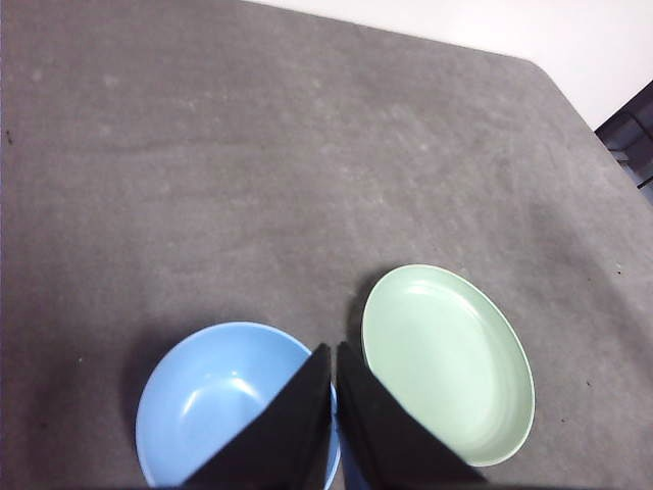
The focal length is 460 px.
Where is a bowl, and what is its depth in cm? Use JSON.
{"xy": [218, 378], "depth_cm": 35.5}
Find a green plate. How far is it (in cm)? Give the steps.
Location: (441, 346)
Edge pixels: (377, 284), (526, 433)
Size in pixels = sqrt((526 - 377)^2 + (433 - 284)^2) = 211 px
True size ≈ 19.7 cm
Distance from the camera = focal length * true size / size in pixels = 460 * 19.7 / 211 = 42.9 cm
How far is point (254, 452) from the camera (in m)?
0.074
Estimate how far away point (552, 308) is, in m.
0.601
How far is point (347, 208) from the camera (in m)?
0.534
